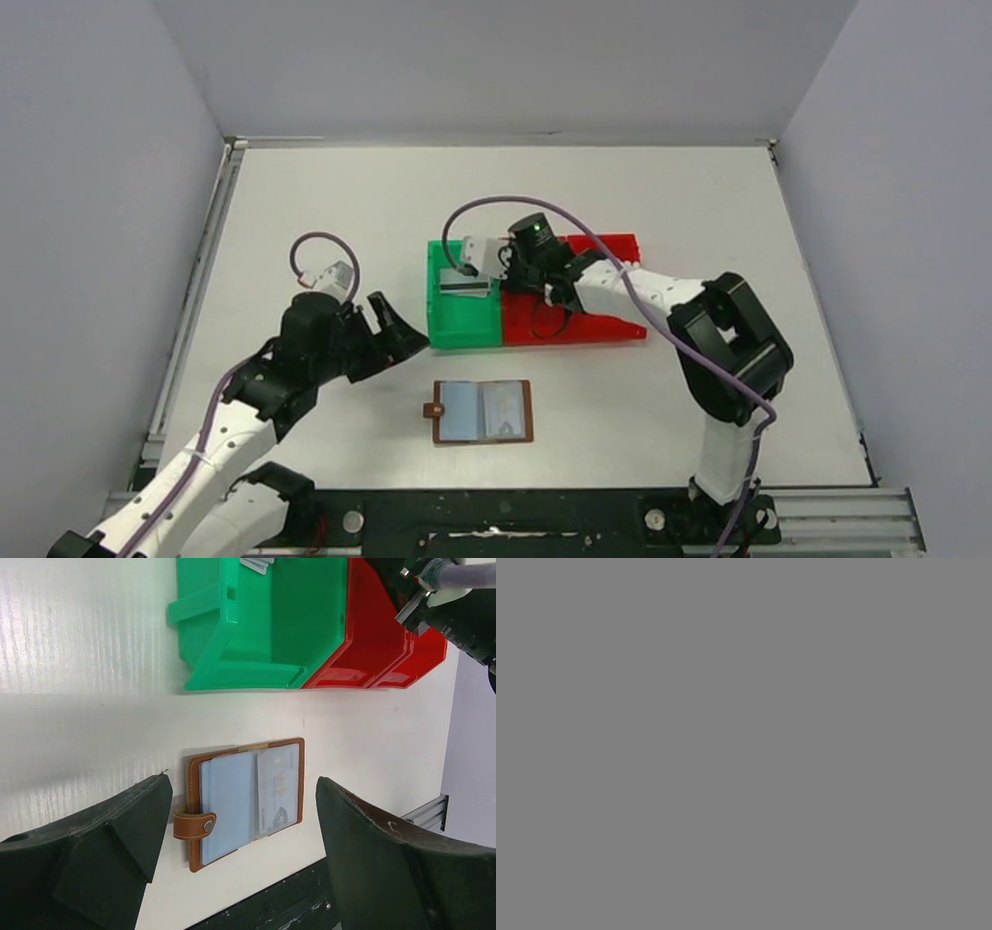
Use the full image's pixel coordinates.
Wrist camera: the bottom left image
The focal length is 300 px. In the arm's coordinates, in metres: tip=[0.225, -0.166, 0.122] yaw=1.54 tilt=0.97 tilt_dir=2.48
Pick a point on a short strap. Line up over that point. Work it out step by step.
Short strap: at (195, 826)
Going straight down, the gripper lands at: (151, 749)
Gap right in the picture ≈ 0.024 m
Gap up in the picture ≈ -0.061 m
Picture right, in the arm's axes = (cos(yaw), sin(yaw)) = (cos(1.54), sin(1.54)) = (0.031, 1.000)
Picture up, in the arm's axes = (-sin(yaw), cos(yaw)) = (-1.000, 0.031)
Move = gap right × picture right + gap up × picture up = 0.024 × (0.031, 1.000) + (-0.061) × (-1.000, 0.031) = (0.062, 0.022) m
Goal = tip + move = (0.225, -0.166) + (0.062, 0.022) = (0.287, -0.144) m
Length of the move = √(0.062² + 0.022²) = 0.066 m
Already lined up (within 0.02 m)? 0.066 ≥ 0.02, so no
